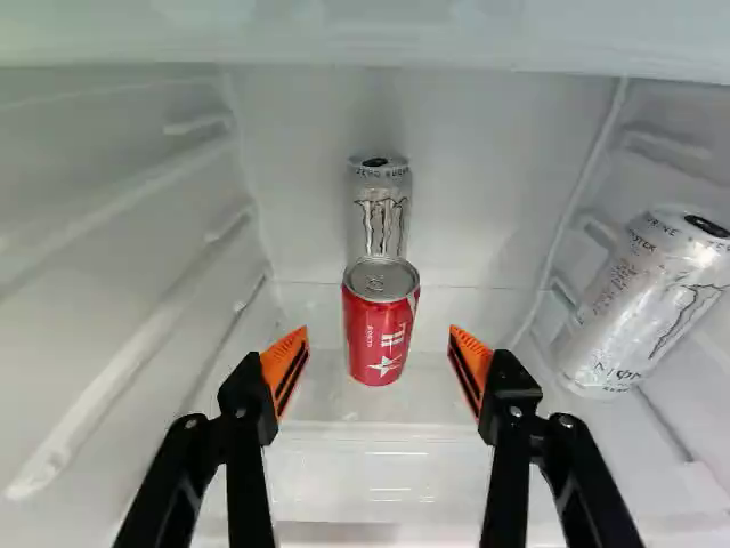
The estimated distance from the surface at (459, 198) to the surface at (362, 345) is 20.3 centimeters.
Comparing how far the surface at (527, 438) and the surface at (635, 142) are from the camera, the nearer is the surface at (527, 438).
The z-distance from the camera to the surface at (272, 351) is 16.1 centimeters.
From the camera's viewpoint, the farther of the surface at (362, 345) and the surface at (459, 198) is the surface at (459, 198).
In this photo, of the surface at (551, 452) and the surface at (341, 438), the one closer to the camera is the surface at (551, 452).
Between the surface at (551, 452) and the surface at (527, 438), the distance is 1.2 centimeters.
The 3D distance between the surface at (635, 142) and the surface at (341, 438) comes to 46.4 centimeters.
